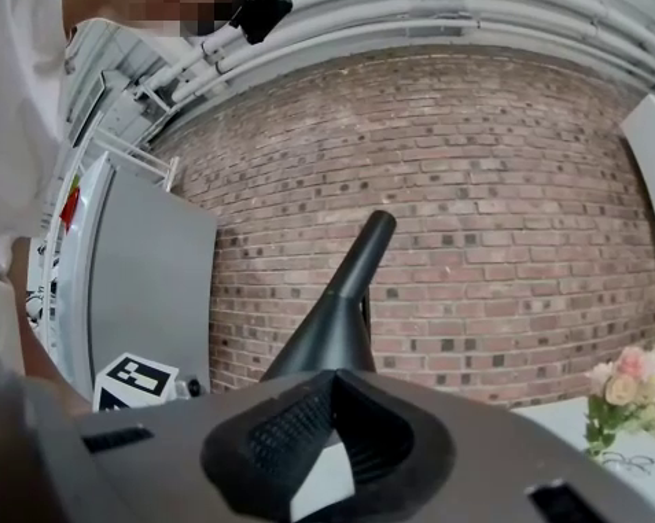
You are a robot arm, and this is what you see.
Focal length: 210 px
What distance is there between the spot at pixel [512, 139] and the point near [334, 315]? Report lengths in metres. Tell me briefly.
roughly 1.00 meters
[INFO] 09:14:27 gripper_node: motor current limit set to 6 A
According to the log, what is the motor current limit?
6 A
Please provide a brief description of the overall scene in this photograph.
The photograph is a wide-angle view of an indoor space with a brick wall and white pipes running along the top. A grey, box-like cabinet or appliance stands on the left, and pink and cream flowers are visible at the lower right. Part of a dark device with a black, tapered piece fills the foreground.
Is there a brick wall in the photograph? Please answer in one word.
Yes
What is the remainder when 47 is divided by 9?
The remainder is 2.
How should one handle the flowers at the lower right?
Gently, by the stems.
